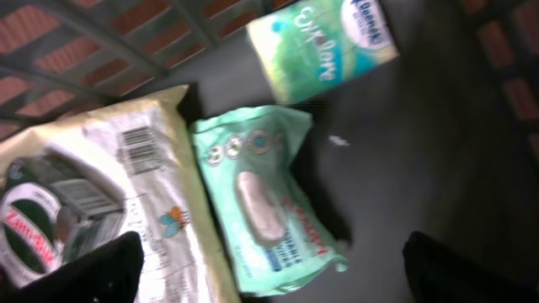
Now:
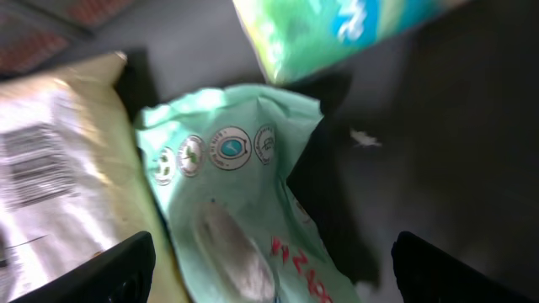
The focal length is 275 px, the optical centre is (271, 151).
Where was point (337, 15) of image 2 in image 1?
[319, 68]
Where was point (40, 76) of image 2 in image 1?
[142, 98]
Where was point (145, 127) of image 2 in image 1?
[198, 132]
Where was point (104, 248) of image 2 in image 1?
[177, 204]
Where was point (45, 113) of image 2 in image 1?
[147, 120]
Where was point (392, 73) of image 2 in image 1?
[354, 100]
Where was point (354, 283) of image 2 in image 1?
[336, 238]
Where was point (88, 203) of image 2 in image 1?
[169, 176]
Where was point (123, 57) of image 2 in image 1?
[186, 88]
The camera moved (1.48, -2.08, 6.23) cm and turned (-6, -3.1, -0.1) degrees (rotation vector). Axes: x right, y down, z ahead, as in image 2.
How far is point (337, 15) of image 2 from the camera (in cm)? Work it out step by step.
Same point in image 1: (319, 68)
Lens distortion: small
With the camera's turn undone = (319, 68) rotated by (6, 3.1, 0.1) degrees = (337, 34)
Disparity in y = 34 - 15 = 19 px
Pixels from centre = 34 - 151 = -117 px
Depth = (focal length * move down - pixels from centre * move ahead) / disparity = (275 * (-2.08) - (-117) * 6.23) / 19 = (-572 - (-728.91)) / 19 = 156.91 / 19 = 8.3 cm
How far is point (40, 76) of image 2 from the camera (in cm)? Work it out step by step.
Same point in image 1: (142, 98)
Lens distortion: small
With the camera's turn undone = (142, 98) rotated by (6, 3.1, 0.1) degrees = (157, 69)
Disparity in x = 157 - 40 = 117 px
Pixels from centre = 157 - 271 = -114 px
Depth = (focal length * move right - pixels from centre * move ahead) / disparity = (275 * 1.48 - (-114) * 6.23) / 117 = (407 - (-710.22)) / 117 = 1117.22 / 117 = 9.5 cm
